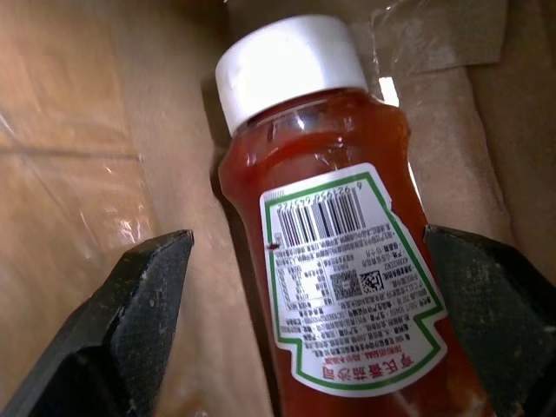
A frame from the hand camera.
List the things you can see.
A ketchup bottle, cardboard, clear tape, two gripper fingers
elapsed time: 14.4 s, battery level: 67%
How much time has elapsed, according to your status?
14.4 s
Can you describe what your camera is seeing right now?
A red sauce bottle with a white cap and a green-bordered label lies on brown cardboard between two dark gripper fingers.
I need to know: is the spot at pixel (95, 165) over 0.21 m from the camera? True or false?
False.
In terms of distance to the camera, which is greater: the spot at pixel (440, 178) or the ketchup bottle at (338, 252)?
The spot at pixel (440, 178).
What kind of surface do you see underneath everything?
Brown cardboard with clear tape
